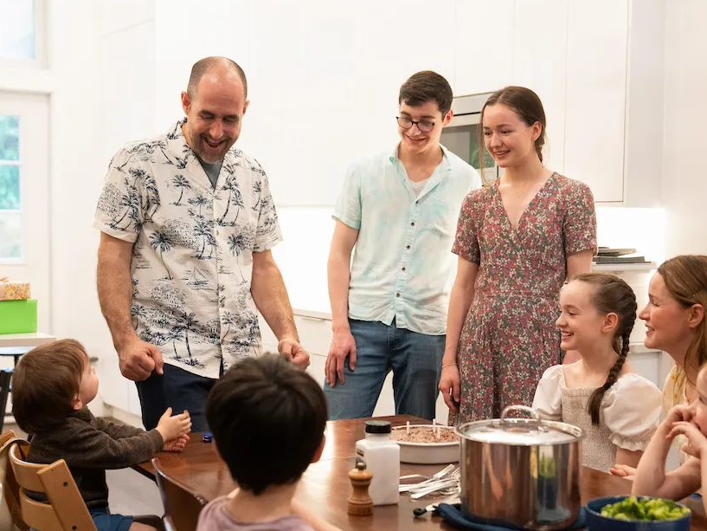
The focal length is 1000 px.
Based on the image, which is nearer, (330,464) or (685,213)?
(330,464)

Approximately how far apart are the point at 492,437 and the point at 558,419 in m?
0.82

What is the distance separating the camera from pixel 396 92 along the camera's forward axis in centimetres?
483

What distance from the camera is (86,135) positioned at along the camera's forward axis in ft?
24.0

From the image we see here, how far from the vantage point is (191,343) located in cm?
267

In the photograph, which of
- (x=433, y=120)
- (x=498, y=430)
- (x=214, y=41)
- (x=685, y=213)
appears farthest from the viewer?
(x=214, y=41)

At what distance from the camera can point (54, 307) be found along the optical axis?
287 inches

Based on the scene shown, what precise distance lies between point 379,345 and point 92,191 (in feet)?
15.0

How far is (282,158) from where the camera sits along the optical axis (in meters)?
5.74

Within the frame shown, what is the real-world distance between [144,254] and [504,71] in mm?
2108

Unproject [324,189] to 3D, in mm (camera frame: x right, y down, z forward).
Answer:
(-157, -406, 5383)

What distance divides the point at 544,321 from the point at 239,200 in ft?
3.04

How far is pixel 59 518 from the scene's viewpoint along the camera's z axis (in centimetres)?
190

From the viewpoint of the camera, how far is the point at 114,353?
6.96 m

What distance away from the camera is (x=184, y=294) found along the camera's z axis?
2.68 m

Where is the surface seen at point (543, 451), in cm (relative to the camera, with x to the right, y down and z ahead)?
(30, 30, 159)

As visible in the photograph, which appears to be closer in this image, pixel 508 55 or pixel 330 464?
pixel 330 464

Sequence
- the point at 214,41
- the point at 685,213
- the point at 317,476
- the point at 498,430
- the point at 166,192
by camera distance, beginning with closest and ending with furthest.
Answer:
the point at 498,430 < the point at 317,476 < the point at 166,192 < the point at 685,213 < the point at 214,41

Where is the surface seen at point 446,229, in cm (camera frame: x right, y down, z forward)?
(31, -12, 333)

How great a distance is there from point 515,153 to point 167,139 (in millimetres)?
975

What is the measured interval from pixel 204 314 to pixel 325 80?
9.41 feet

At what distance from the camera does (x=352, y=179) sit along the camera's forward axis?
3384 millimetres

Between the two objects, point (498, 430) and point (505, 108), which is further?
point (505, 108)
